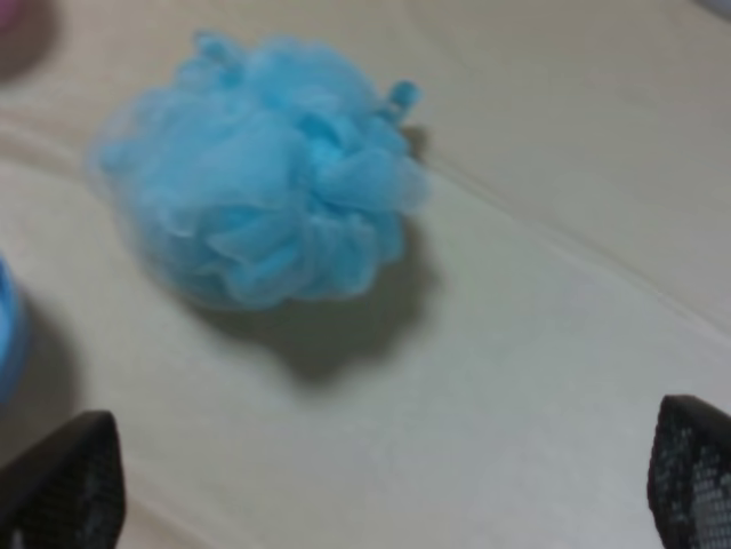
Query: Quick one: is the blue sponge under 11 cm wide?
Result: No.
